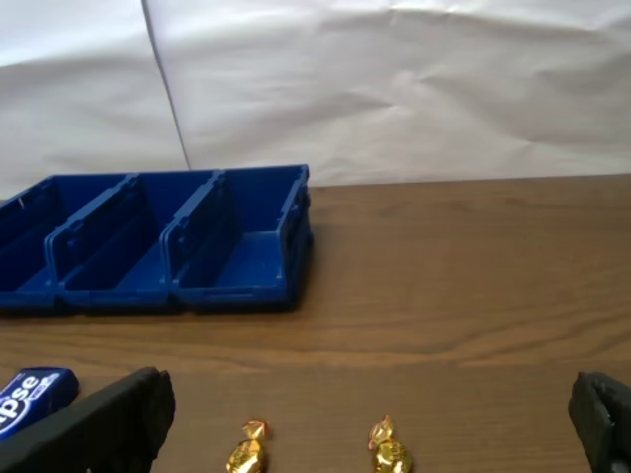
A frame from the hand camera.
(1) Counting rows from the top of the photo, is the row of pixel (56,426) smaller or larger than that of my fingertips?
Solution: Larger
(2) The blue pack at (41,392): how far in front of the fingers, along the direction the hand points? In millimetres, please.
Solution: 122mm
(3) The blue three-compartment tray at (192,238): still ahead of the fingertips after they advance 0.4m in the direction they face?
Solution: No
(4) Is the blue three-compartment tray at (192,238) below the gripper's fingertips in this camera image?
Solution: No
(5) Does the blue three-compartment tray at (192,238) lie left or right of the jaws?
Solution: Left
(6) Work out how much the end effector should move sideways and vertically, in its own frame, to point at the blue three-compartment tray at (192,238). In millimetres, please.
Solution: Left: 166mm / down: 103mm
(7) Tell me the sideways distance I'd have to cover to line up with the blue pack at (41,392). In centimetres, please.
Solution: Left: 22.2cm
